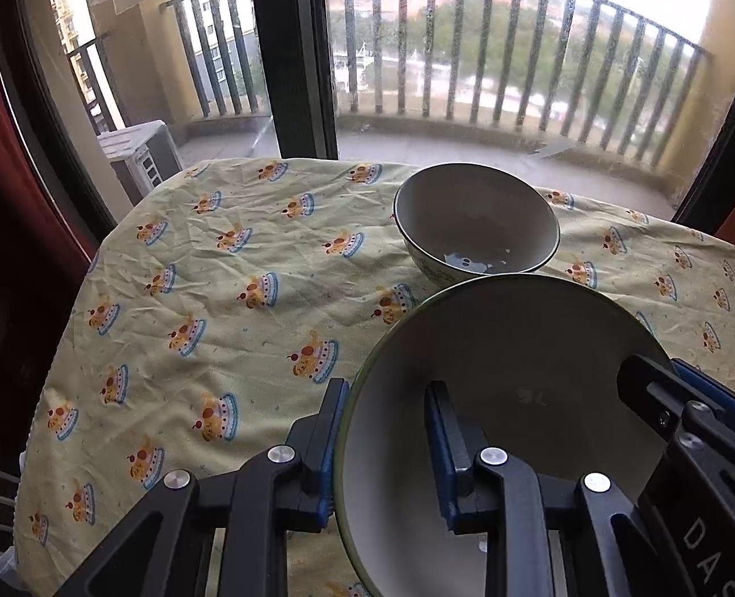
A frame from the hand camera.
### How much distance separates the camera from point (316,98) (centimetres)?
49.3 cm.

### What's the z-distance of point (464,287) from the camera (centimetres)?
11.5 cm.

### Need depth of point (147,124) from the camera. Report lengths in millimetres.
1184 mm.

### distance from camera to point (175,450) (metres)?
0.215 m.

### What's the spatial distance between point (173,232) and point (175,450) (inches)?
9.5 in.

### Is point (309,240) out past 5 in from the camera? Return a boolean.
True

